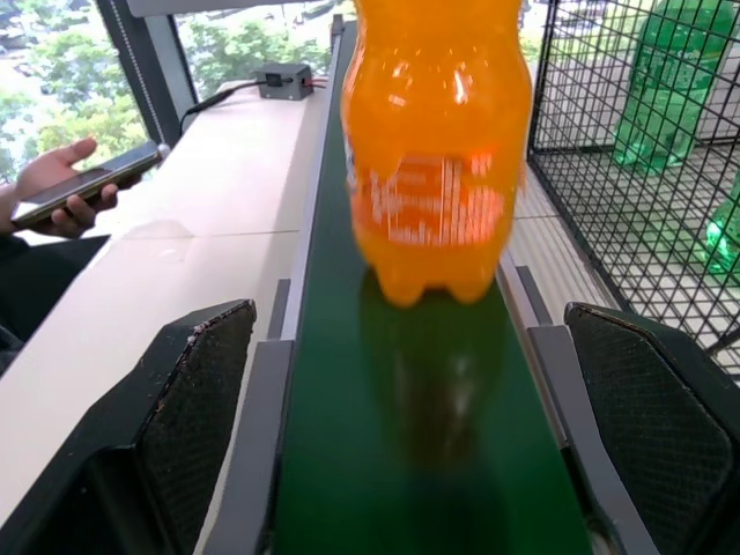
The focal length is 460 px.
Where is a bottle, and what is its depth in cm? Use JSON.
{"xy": [437, 97], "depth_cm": 14.0}
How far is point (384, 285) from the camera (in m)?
0.180
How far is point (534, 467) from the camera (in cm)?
12.5
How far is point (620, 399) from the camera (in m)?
0.081
